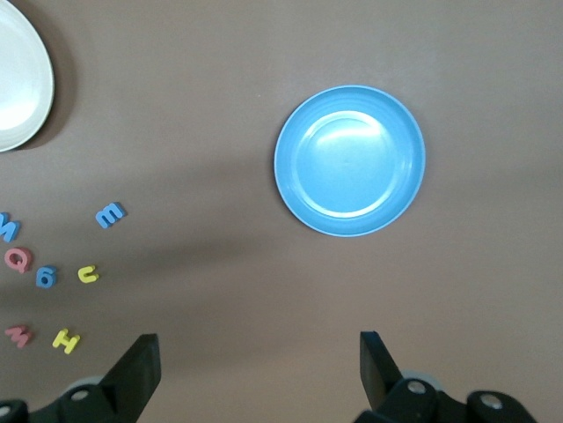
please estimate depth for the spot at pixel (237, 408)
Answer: I'd say 0.560 m.
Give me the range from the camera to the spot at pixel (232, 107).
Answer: Approximately 0.454 m.
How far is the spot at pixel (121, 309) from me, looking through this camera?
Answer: About 0.519 m.
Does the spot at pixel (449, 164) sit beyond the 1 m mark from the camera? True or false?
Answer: False
